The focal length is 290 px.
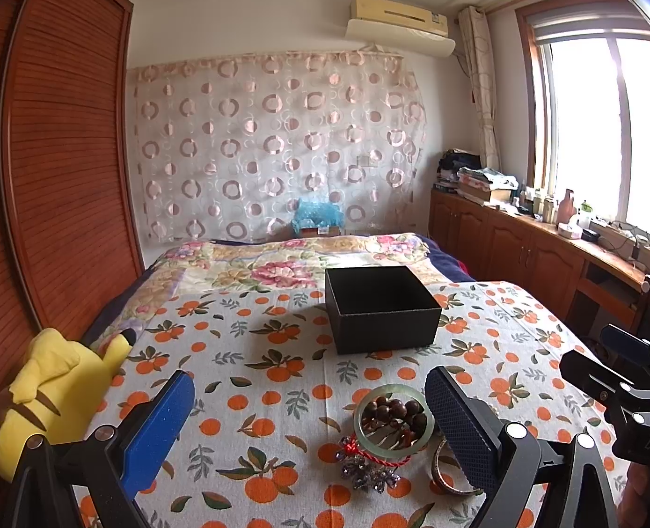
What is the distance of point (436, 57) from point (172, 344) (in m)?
2.69

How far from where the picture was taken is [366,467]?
181mm

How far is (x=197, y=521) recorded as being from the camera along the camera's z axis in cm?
13.3

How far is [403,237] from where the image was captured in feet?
5.32

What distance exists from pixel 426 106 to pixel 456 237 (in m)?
1.11

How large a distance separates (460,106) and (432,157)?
578 mm

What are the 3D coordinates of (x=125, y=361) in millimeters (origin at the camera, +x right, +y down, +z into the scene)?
(-259, 121, 292)

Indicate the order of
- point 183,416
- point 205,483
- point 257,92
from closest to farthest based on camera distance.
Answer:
point 183,416 < point 205,483 < point 257,92

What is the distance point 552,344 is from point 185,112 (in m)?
2.34

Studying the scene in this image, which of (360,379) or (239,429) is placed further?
(360,379)

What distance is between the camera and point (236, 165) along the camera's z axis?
1.97 m

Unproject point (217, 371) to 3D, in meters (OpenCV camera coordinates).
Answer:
(-0.122, 0.121, 0.295)

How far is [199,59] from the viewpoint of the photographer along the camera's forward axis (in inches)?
63.28

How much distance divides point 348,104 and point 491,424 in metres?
2.26

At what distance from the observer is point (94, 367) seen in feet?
1.42

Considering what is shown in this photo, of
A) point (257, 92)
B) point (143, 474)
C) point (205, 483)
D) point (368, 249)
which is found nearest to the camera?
point (143, 474)

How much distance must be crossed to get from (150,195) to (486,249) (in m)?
2.46

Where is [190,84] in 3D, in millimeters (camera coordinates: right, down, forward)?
(-962, -1369, 1667)

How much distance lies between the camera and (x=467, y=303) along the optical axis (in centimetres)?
43.9

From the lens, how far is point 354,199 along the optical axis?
2.23 metres

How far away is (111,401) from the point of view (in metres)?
0.23

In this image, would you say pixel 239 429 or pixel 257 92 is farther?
pixel 257 92

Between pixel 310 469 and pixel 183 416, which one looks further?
pixel 310 469
